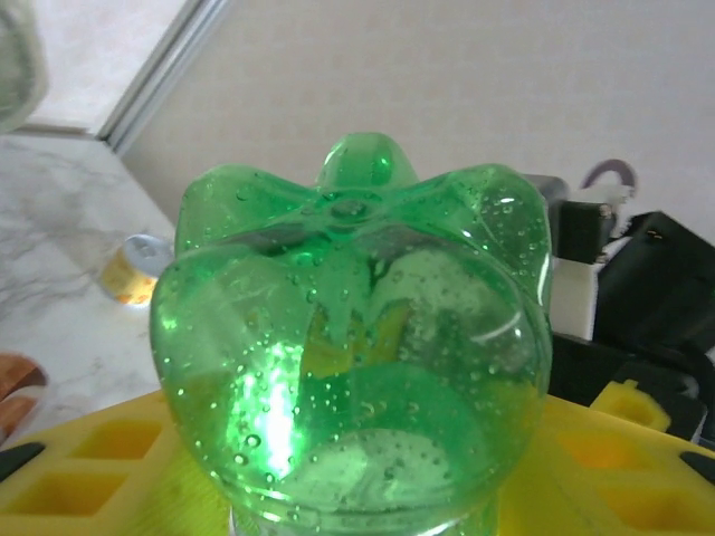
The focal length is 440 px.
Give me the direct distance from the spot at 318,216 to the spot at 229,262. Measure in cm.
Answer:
1.9 centimeters
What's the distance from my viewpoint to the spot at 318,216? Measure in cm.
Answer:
7.4 centimeters
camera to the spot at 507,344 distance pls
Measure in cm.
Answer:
6.2 centimeters
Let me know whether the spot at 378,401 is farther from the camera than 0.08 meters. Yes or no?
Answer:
No
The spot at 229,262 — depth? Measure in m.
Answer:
0.062 meters
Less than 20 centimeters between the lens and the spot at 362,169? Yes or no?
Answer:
Yes
